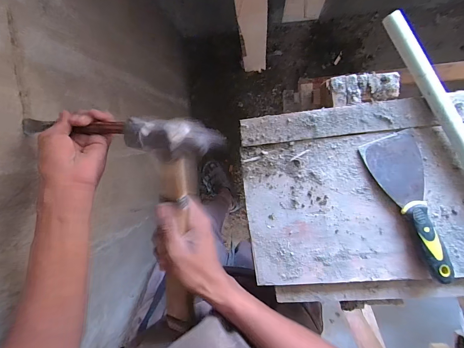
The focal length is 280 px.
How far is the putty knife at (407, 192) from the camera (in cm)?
35.5
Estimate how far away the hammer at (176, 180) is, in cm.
34.5
